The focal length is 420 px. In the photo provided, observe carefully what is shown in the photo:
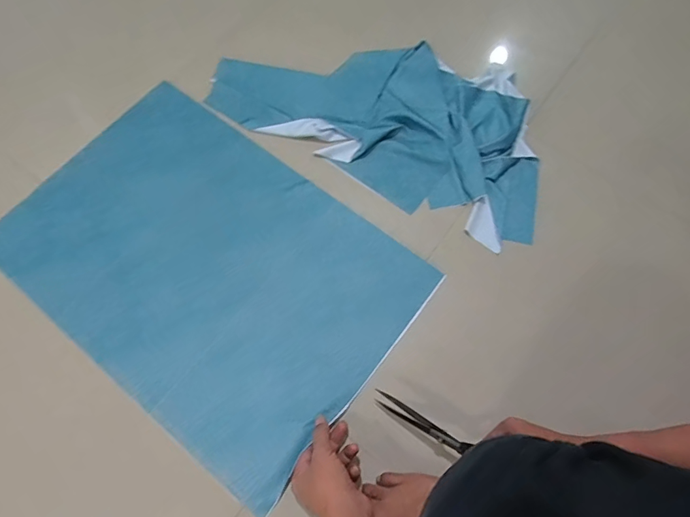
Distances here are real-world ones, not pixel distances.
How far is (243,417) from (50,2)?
1584mm

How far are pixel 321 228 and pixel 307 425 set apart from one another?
301mm

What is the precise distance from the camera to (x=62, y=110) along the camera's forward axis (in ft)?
4.980

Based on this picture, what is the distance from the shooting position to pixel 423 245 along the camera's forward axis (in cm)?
68.6

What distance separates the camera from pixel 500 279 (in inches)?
25.50

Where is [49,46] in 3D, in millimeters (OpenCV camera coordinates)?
(-1020, -734, 1457)

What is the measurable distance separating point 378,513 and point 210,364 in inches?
12.32

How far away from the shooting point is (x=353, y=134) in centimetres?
74.9

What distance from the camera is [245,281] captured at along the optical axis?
675mm

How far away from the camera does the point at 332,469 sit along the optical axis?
505mm

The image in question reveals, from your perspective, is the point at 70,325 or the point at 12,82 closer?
the point at 70,325

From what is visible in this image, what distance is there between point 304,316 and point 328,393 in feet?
0.400

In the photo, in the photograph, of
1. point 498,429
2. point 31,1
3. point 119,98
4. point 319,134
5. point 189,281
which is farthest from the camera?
point 119,98

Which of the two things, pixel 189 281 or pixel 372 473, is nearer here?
pixel 372 473

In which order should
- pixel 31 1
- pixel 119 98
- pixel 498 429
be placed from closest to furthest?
pixel 498 429 → pixel 31 1 → pixel 119 98

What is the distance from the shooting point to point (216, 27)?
157.6cm

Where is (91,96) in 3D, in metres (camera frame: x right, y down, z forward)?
(-0.940, -0.601, 1.569)

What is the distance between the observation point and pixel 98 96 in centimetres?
157.8

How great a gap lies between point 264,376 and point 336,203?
0.301m

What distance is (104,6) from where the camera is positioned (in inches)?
58.09

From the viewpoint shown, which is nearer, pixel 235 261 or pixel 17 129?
pixel 235 261

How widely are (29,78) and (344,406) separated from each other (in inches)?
63.09

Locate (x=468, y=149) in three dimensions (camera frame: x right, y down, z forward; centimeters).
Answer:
(20.9, -18.5, 71.6)
